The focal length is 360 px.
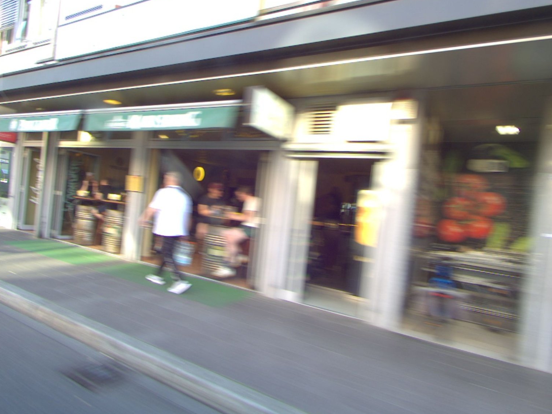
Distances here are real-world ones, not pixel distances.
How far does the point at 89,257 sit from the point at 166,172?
24.0 feet

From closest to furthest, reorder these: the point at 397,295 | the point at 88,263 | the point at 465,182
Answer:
1. the point at 397,295
2. the point at 88,263
3. the point at 465,182

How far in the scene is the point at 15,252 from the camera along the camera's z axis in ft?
22.7

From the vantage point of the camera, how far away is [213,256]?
6.25 m

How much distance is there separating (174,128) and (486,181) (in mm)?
5655

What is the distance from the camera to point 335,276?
7751 mm

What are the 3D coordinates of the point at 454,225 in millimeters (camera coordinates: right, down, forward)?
(3428, 343, 7099)

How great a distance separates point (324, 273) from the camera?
25.7 feet

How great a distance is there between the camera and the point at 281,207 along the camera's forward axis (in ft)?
18.0

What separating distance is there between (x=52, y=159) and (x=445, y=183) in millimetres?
8975

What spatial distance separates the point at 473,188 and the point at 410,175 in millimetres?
3088

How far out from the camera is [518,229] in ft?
21.7

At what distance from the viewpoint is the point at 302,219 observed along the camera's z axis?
211 inches

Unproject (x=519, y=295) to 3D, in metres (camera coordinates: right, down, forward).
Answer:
(3.25, 1.14, 4.93)

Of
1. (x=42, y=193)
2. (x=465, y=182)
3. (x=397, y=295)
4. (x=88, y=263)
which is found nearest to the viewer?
(x=397, y=295)

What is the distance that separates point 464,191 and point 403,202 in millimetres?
3090

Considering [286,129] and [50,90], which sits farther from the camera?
[50,90]

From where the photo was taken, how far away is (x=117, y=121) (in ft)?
18.5

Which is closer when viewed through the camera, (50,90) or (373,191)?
(373,191)

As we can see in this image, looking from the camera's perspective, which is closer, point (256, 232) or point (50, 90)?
point (256, 232)

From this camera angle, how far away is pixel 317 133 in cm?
536

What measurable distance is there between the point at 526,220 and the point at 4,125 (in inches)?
409

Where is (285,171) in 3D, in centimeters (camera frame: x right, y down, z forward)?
(14, -52, 552)
